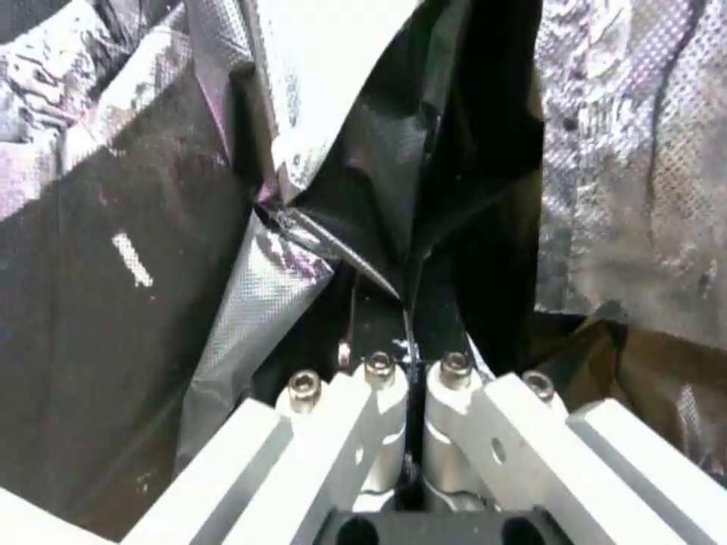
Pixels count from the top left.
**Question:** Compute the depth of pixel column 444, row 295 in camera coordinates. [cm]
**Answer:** 12.2 cm from the camera.

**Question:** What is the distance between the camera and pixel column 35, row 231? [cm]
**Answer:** 13.6 cm or so.

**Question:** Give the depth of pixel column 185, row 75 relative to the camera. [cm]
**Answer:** 14.8 cm or so.

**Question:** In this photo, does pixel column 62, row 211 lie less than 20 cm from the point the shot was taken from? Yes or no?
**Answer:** yes

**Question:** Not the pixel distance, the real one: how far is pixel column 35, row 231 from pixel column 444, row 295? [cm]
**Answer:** Close to 15.0 cm.

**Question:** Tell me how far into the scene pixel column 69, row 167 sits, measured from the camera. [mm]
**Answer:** Roughly 137 mm.

